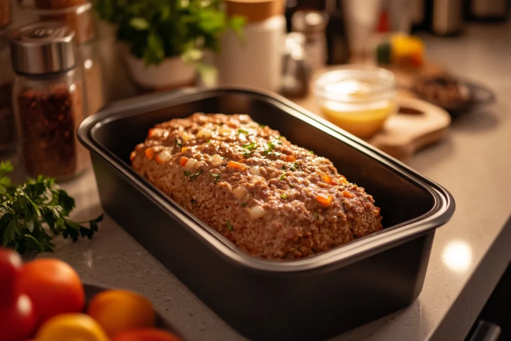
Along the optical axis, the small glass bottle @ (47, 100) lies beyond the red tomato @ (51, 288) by 24.2 centimetres.
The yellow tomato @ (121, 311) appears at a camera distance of 59.2 centimetres.
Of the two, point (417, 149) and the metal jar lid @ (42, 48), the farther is point (417, 149).
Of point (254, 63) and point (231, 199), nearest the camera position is point (231, 199).
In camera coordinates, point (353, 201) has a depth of 70.6 centimetres.
